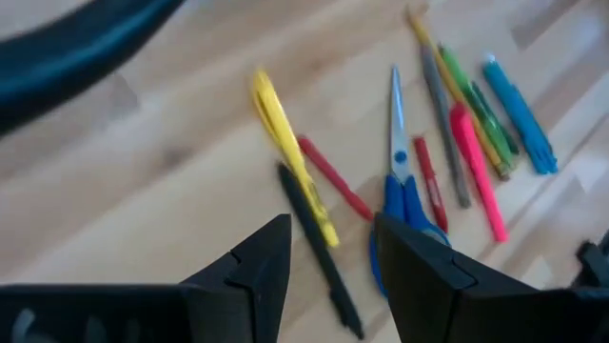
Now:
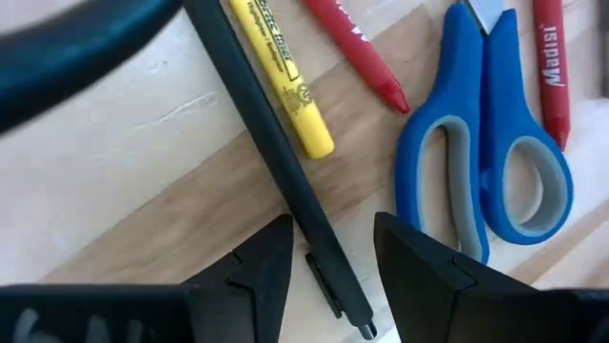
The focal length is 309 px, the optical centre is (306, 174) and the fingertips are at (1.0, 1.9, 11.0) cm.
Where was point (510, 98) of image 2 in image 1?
[416, 210]
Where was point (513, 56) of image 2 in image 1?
[415, 194]
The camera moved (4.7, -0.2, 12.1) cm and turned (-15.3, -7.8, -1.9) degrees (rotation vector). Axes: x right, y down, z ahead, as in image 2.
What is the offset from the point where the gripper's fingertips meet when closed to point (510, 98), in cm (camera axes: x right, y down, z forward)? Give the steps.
Same point in image 1: (416, 210)
Lens distortion: small
With the camera's turn undone = (416, 210) rotated by (15.3, 7.8, 1.9) degrees = (467, 131)
Disparity in x = 467 - 510 = -43 px
Pixels from centre = 467 - 306 = 161 px
Depth = (focal length × move right - pixels from centre × move ahead) / disparity = (309 × 4.7 - 161 × 12.1) / (-43) = (1452.3 - 1948.1) / (-43) = -495.8 / (-43) = 11.5 cm
Right of the camera = (x - centre x) × depth / focal length = (510 - 306) × 11.5 / 309 = 7.6 cm
Down from the camera = (y - centre y) × depth / focal length = (98 - 174) × 11.5 / 309 = -2.8 cm
Offset = (right, down, depth) - fingertips = (7.6, -2.8, 11.5) - (1.0, 1.9, 11.0) = (6.6, -4.7, 0.5) cm
Between the fingers? no
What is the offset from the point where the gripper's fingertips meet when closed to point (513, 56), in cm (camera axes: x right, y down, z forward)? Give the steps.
Same point in image 1: (415, 194)
Lens distortion: small
With the camera's turn undone = (415, 194) rotated by (15.3, 7.8, 1.9) degrees = (468, 114)
Disparity in y = 114 - 56 = 58 px
Pixels from centre = 114 - 174 = -60 px
Depth = (focal length × move down - pixels from centre × move ahead) / disparity = (309 × (-0.2) - (-60) × 12.1) / 58 = (-61.8 - (-726)) / 58 = 664.2 / 58 = 11.5 cm
Right of the camera = (x - centre x) × depth / focal length = (513 - 306) × 11.5 / 309 = 7.7 cm
Down from the camera = (y - centre y) × depth / focal length = (56 - 174) × 11.5 / 309 = -4.4 cm
Offset = (right, down, depth) - fingertips = (7.7, -4.4, 11.5) - (1.0, 1.9, 11.0) = (6.7, -6.3, 0.5) cm
Between the fingers? no
